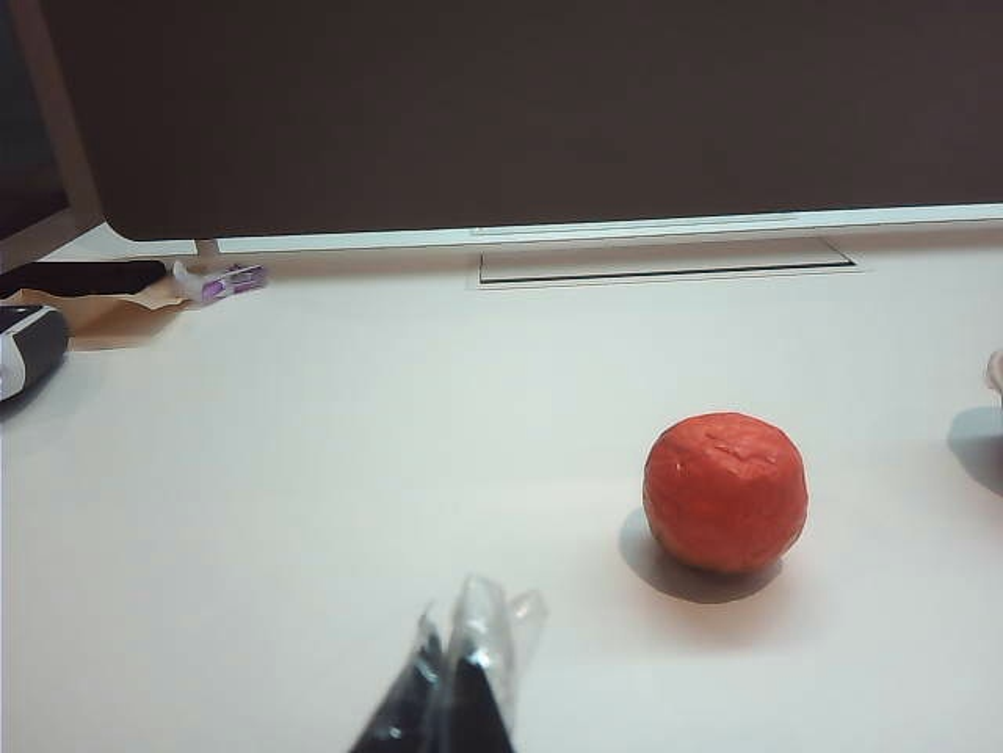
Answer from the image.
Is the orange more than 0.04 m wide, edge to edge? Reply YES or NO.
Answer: YES
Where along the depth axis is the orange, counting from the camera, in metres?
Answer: ~0.299 m
